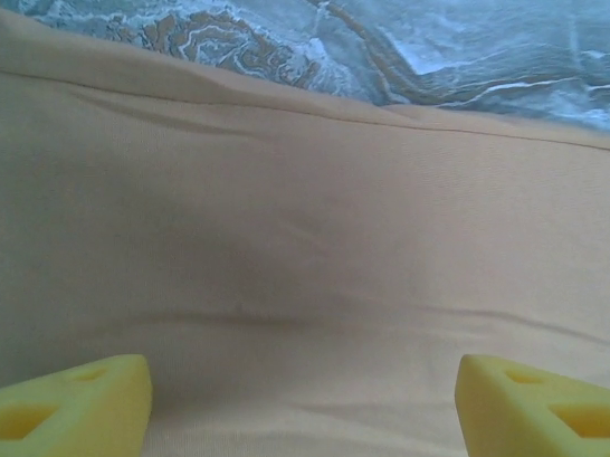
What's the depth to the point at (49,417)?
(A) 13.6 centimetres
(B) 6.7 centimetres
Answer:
B
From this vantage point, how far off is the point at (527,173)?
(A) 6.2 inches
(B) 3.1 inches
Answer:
A
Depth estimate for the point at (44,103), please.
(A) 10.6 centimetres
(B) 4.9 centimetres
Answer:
A
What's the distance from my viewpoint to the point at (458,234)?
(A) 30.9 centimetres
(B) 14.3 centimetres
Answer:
B
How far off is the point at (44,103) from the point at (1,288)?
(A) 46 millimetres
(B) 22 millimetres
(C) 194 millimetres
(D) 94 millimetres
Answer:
A
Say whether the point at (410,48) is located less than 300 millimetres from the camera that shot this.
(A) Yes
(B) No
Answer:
A
